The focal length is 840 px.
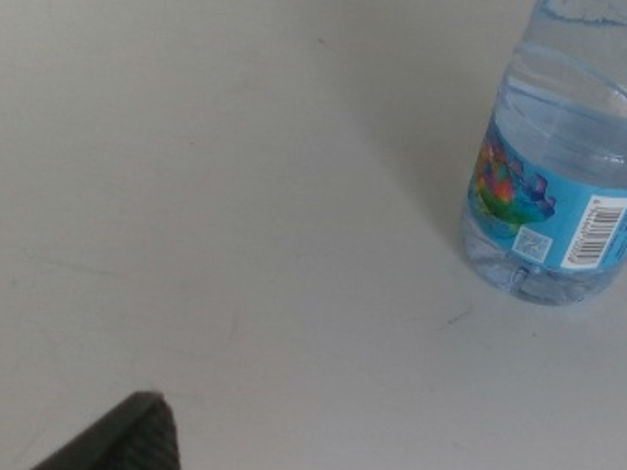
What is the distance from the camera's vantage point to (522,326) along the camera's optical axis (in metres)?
0.294

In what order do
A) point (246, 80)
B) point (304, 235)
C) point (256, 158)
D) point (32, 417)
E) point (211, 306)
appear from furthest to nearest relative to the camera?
1. point (246, 80)
2. point (256, 158)
3. point (304, 235)
4. point (211, 306)
5. point (32, 417)

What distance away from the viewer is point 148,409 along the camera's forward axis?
0.110m

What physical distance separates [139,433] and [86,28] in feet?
1.047

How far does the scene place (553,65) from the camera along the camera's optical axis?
25.6cm

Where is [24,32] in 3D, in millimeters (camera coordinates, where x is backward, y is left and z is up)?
(-380, 125, 89)

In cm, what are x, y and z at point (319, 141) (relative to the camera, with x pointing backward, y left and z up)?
(-35.5, -0.2, 4.0)

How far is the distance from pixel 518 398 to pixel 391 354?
0.145ft

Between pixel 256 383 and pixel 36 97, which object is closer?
pixel 256 383

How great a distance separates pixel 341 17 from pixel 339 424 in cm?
24.4

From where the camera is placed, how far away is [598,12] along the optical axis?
0.790 ft

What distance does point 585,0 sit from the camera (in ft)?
0.800

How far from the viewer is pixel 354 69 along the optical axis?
0.399 meters

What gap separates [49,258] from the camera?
0.288 metres

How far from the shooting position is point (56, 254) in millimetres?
290

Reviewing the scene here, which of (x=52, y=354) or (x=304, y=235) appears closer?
(x=52, y=354)

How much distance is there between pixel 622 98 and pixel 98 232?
0.592 ft

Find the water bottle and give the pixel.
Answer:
[603,97]
